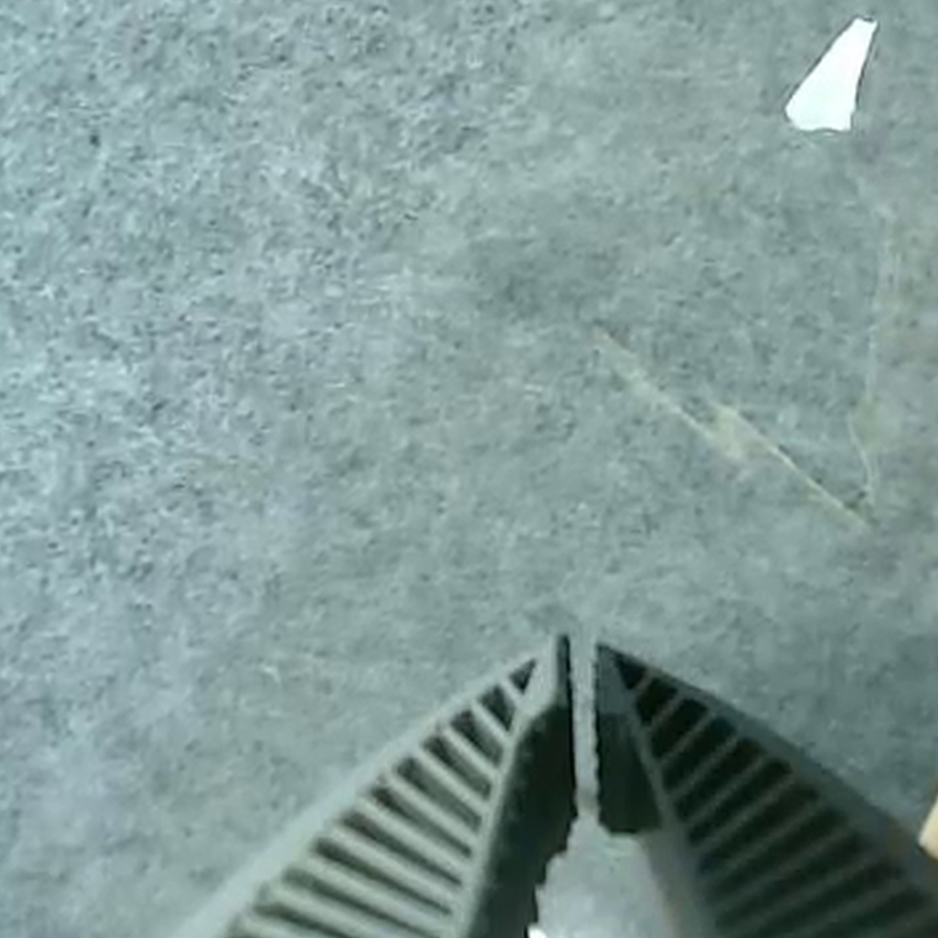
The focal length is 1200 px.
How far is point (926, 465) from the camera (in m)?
0.141
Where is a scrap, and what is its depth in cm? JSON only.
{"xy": [833, 78], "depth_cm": 14.8}
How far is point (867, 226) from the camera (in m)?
0.145
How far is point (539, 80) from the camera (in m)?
0.153
